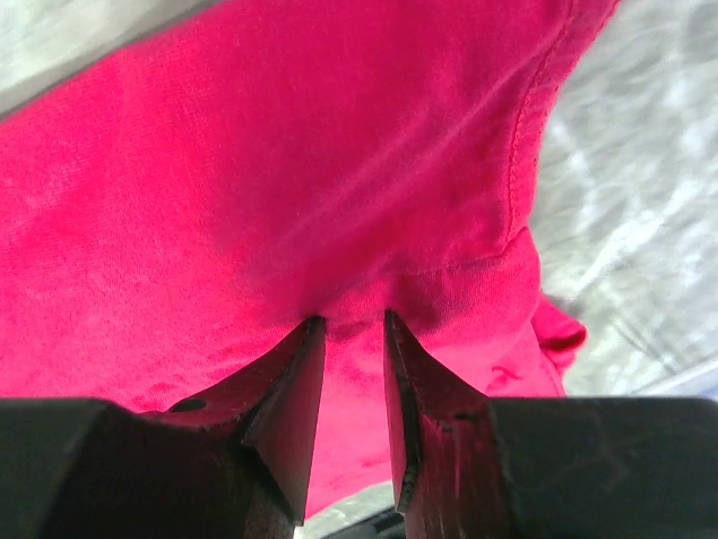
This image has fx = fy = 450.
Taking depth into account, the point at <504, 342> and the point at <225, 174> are 11.9 centimetres apart.
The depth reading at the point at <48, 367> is 13.8 centimetres.
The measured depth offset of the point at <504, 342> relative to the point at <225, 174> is 6.1 centimetres.
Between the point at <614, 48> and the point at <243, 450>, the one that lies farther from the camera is the point at <614, 48>.
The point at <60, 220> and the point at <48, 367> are 5.9 centimetres apart.
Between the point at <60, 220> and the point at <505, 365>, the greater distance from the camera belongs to the point at <505, 365>.
